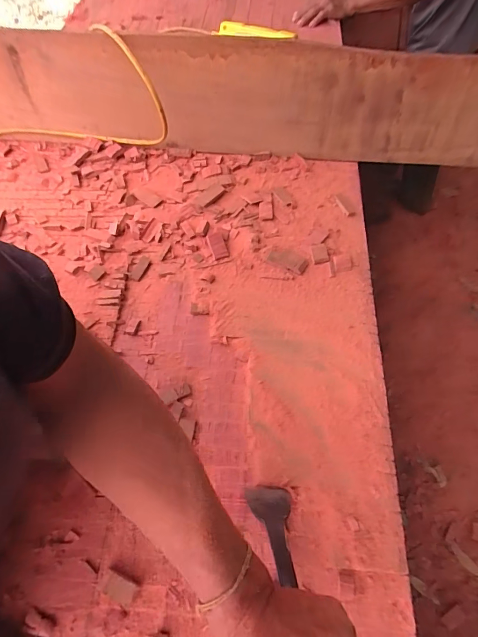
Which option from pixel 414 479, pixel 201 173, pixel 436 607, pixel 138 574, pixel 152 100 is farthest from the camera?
pixel 414 479

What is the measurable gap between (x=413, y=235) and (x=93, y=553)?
77.85 inches

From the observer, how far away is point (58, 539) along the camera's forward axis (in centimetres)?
42.5

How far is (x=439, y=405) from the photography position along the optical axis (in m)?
1.494

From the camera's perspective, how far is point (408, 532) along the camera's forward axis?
1.279 m

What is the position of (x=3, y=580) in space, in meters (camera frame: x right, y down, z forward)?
(-0.256, 0.284, 0.405)

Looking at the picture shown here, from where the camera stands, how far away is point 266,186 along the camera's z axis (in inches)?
28.35

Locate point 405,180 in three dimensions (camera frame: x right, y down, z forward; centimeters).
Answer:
(85.7, -71.1, 192.3)

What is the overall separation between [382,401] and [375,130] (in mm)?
512

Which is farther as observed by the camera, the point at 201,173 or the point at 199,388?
the point at 201,173

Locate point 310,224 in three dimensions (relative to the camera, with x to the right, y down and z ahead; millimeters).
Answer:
(127, -166, 664)

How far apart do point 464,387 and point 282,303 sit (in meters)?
1.281

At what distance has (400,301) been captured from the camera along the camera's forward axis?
5.748ft

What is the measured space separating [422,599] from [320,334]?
3.811 ft

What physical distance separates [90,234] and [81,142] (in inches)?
9.73

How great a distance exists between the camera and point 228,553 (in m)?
0.273

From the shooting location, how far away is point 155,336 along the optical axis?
1.834 ft

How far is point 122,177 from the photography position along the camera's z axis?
0.737 meters

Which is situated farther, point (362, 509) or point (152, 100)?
point (152, 100)

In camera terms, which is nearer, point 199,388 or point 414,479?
point 199,388

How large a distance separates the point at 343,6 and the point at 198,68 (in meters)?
0.744

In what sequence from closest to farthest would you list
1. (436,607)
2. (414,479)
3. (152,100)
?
(152,100)
(436,607)
(414,479)

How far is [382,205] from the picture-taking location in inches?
80.70
